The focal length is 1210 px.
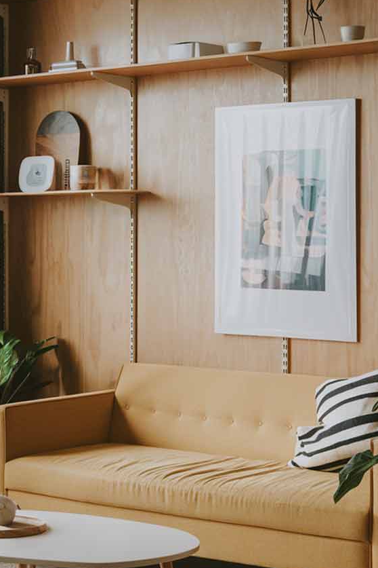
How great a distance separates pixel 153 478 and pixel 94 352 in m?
1.38

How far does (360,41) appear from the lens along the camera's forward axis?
4.51 meters

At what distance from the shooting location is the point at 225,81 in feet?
17.0

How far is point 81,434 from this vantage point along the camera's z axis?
5026 millimetres

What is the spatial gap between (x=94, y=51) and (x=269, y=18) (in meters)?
0.96

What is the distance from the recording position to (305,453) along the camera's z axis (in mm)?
4348

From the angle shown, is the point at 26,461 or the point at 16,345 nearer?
the point at 26,461

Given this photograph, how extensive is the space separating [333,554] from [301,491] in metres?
0.23

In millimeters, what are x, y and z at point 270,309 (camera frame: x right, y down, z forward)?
(337, 106, 4990)

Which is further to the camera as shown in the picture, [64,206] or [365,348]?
[64,206]

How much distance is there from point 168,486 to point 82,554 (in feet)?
3.26

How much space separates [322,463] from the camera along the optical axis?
4.28 m

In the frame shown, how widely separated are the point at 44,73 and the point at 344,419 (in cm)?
227

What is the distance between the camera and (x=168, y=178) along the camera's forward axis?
17.6 feet

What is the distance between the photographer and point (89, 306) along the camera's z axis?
5631mm

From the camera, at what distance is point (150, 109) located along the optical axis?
17.8 ft

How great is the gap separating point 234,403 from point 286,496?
3.08 feet

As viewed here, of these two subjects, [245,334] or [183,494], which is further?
[245,334]

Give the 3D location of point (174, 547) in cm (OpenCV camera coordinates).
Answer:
(-4, 73, 335)

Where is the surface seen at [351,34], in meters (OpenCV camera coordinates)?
(0.61, -0.94, 4.58)

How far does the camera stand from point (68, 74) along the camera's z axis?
5447 mm
